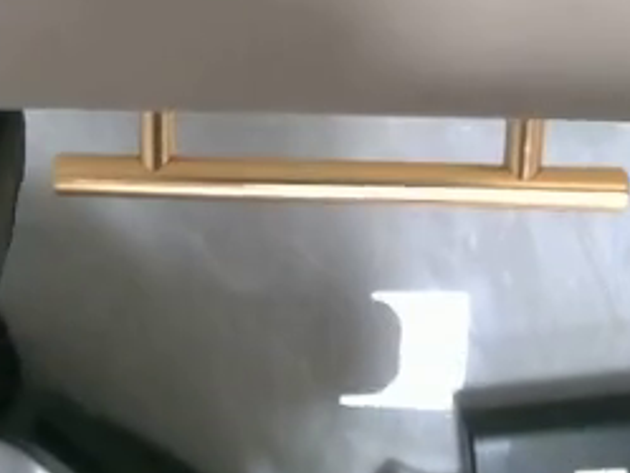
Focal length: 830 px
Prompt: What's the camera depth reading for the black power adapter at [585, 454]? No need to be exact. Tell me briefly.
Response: 0.70 meters, roughly.

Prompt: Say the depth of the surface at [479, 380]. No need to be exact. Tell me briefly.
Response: Estimated at 0.70 meters.

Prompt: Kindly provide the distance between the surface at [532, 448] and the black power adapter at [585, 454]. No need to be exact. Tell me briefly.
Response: Roughly 0.04 meters.

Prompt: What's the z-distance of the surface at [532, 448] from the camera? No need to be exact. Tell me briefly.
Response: Estimated at 0.69 meters.

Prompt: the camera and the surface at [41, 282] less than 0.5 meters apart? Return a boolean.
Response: false

